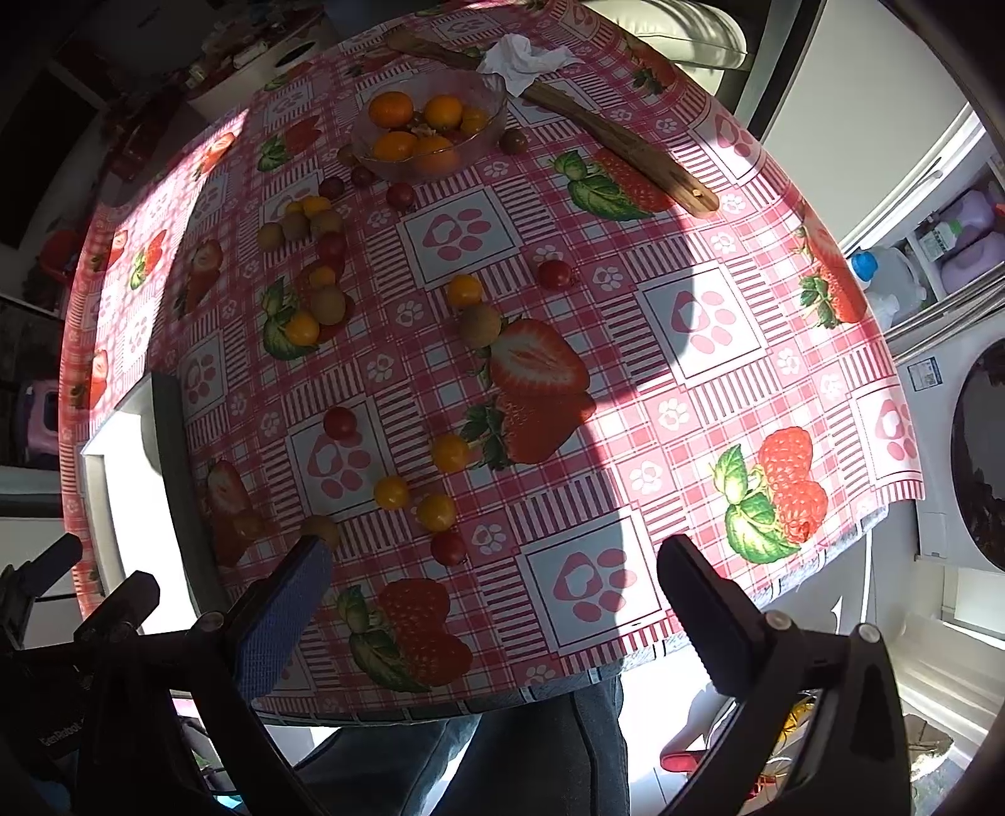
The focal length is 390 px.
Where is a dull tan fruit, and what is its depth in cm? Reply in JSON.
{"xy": [479, 321], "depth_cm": 21.7}
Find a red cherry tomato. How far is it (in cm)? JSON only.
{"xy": [340, 420], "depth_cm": 22.8}
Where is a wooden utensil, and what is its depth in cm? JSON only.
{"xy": [619, 140], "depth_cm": 22.9}
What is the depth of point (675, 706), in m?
0.69
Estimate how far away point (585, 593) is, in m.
0.21
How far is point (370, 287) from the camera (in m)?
0.25
